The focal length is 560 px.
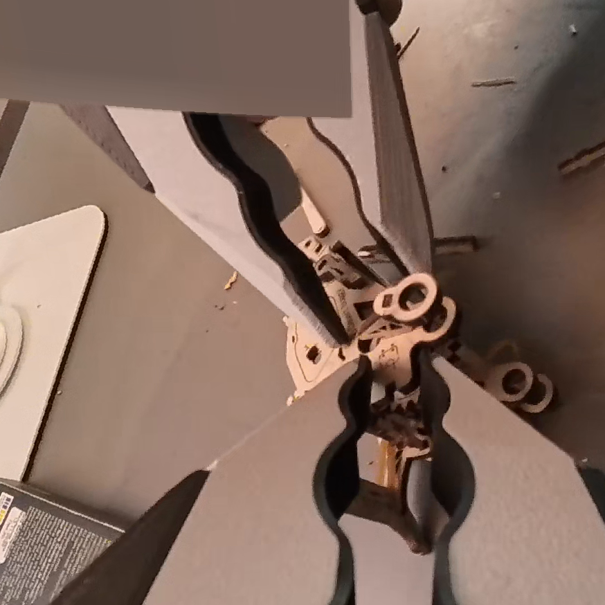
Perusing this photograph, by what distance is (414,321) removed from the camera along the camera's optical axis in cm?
13.7

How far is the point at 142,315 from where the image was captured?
333 mm

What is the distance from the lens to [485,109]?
0.250 metres

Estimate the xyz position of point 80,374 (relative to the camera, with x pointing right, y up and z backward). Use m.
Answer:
(-0.124, -0.046, -0.344)

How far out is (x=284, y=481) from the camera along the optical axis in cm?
8.9

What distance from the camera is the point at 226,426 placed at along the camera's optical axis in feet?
0.834

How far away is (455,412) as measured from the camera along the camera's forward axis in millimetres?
104

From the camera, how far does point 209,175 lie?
160 millimetres

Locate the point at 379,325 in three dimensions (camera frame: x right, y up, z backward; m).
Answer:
(0.022, -0.007, -0.150)

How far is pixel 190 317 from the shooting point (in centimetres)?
30.7

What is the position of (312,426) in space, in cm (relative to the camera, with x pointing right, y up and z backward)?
(0.2, -2.4, -10.4)

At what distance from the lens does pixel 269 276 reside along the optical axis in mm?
160
